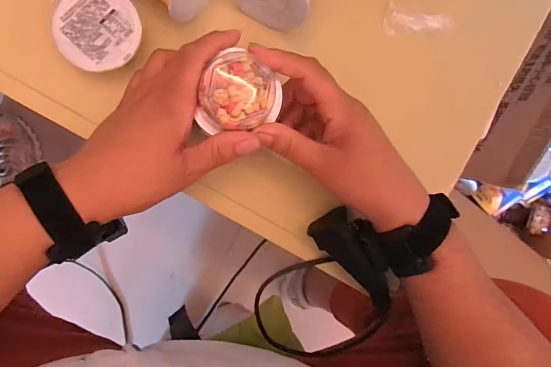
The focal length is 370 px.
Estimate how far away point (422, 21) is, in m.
0.334
